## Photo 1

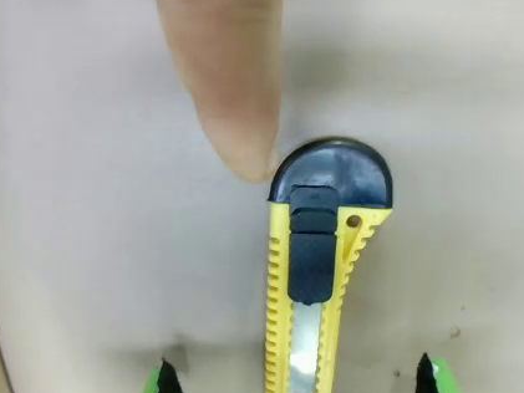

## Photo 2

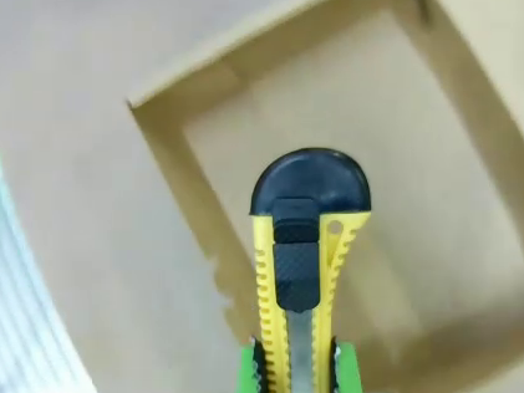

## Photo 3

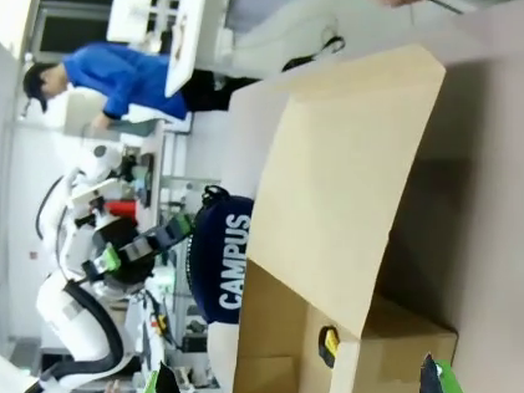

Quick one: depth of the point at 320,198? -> 349 mm
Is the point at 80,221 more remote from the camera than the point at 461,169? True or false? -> True
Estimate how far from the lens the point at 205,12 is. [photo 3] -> 1527 mm
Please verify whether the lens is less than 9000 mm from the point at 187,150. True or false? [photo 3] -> True
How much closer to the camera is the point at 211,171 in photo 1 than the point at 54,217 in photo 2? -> 222 mm
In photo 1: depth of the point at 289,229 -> 135 mm
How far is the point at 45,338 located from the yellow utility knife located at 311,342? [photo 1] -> 103 mm
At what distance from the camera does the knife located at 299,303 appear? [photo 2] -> 125 mm
